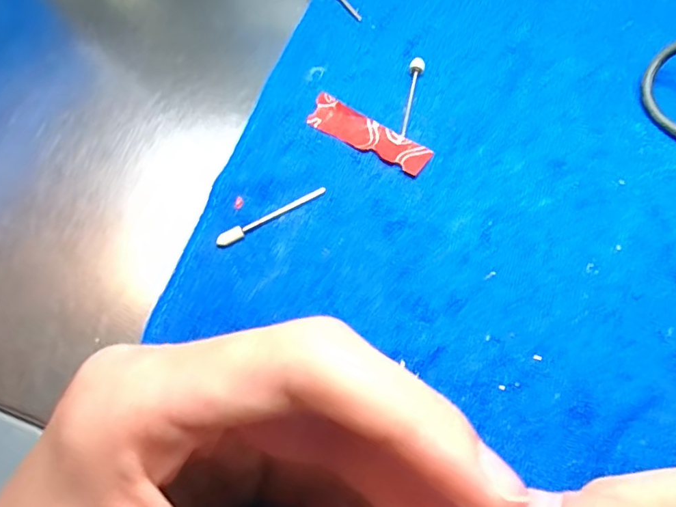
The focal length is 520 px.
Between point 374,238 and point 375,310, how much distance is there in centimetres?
3.0

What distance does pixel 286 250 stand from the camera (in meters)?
0.209

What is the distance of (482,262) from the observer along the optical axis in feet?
0.639

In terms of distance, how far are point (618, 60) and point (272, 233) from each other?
0.578ft

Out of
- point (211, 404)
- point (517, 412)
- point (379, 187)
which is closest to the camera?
point (211, 404)

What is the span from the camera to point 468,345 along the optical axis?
0.182 meters

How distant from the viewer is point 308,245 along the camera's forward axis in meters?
0.209

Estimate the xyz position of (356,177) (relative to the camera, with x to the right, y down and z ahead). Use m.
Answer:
(0.008, -0.032, 0.220)

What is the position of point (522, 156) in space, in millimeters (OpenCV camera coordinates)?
(77, -41, 213)

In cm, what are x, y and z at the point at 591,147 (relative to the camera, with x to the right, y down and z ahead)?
(10.6, -4.4, 21.1)

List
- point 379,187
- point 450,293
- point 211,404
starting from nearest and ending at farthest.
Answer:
point 211,404 < point 450,293 < point 379,187

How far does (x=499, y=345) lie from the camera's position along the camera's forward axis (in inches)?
7.10

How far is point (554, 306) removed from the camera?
0.601 ft

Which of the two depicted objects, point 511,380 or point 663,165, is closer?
point 511,380

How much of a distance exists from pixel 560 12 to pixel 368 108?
10.9 centimetres

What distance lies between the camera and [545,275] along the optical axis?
0.189m

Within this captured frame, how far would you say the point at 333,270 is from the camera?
0.202 meters

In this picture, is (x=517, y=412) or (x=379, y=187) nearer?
(x=517, y=412)

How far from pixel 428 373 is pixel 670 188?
122 mm

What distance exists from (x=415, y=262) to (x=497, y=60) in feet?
0.367

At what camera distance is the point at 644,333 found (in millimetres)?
174

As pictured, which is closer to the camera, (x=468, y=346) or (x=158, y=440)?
(x=158, y=440)
